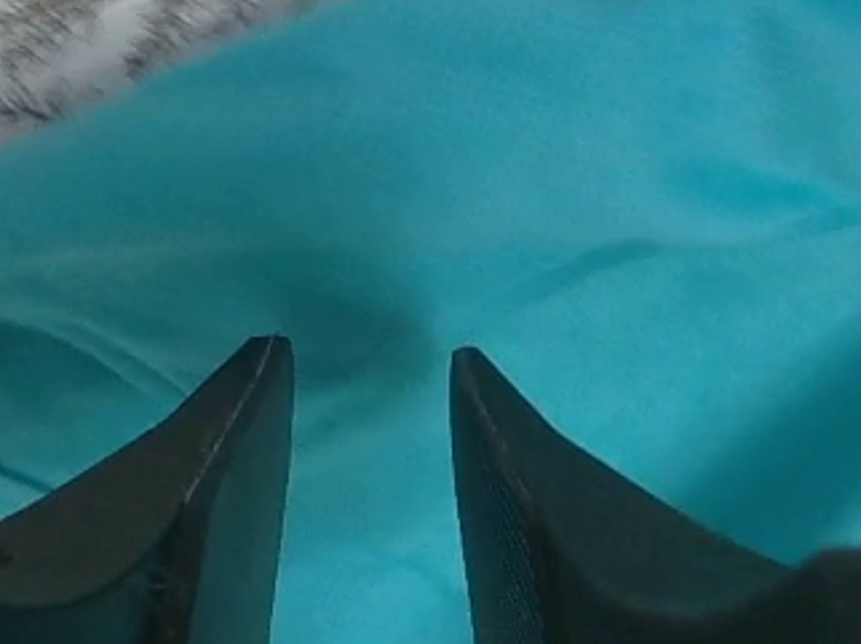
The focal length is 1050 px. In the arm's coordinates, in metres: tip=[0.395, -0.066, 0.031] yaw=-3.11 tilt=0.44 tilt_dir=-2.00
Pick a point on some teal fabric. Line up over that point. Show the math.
Teal fabric: pixel (816, 158)
Where the gripper would land: (348, 323)
Error right in the picture: about 0.072 m
Error up in the picture: about 0.022 m
Picture right, in the arm's axes = (cos(yaw), sin(yaw)) = (cos(-3.11), sin(-3.11)) = (-1.000, -0.032)
Picture up, in the arm's axes = (-sin(yaw), cos(yaw)) = (0.032, -1.000)
Move = error right * picture right + error up * picture up = 0.072 * (-1.000, -0.032) + 0.022 * (0.032, -1.000) = (-0.071, -0.024) m
Goal = tip + move = (0.395, -0.066) + (-0.071, -0.024) = (0.324, -0.090) m
Distance to move = sqrt((-0.071)^2 + (-0.024)^2) = 0.075 m
Already lined up (within 0.02 m)? 0.075 >= 0.02, so no
